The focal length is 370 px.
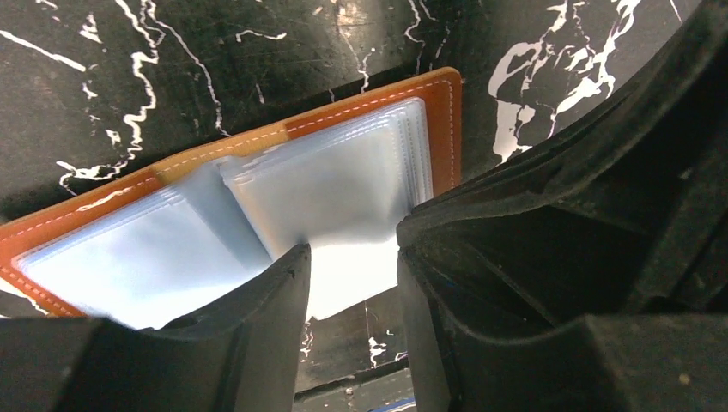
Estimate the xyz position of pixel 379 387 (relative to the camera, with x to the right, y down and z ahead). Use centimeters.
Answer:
(1.8, 14.4, 30.0)

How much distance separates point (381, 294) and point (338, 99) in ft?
0.392

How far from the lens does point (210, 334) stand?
0.201 feet

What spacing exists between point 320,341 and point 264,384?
0.468 ft

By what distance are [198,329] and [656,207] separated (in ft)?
0.274

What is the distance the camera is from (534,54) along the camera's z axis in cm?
12.9

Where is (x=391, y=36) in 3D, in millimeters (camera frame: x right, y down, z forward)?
(10, -52, 111)

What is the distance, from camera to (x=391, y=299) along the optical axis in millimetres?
211

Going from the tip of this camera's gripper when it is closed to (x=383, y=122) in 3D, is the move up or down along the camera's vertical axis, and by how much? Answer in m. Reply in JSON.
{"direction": "up", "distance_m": 0.046}

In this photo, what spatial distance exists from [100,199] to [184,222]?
26 millimetres

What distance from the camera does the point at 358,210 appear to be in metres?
0.143

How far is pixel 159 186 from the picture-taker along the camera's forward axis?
12.0 cm

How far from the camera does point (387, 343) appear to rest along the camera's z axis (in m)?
0.247

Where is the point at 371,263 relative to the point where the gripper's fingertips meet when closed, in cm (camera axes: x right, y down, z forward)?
(0.9, 0.7, 1.7)

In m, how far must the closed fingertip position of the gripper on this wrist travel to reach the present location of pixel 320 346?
0.101

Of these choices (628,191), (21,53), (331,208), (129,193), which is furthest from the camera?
(331,208)

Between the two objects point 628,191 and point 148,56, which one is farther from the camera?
point 148,56

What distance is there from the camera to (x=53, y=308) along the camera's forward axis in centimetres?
14.1

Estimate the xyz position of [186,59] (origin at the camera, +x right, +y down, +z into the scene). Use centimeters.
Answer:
(-4.6, -4.1, 10.0)

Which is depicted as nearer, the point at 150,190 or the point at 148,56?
the point at 148,56

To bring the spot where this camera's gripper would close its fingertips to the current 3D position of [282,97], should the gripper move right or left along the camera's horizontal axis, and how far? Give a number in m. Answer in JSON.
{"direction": "left", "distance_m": 0.021}

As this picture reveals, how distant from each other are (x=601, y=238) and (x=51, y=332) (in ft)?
0.298

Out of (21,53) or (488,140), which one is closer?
(21,53)

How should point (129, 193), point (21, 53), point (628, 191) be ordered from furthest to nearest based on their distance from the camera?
point (129, 193) → point (21, 53) → point (628, 191)

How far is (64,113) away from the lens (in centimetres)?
10.0

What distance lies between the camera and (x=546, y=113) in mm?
149

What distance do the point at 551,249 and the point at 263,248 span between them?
0.329 feet
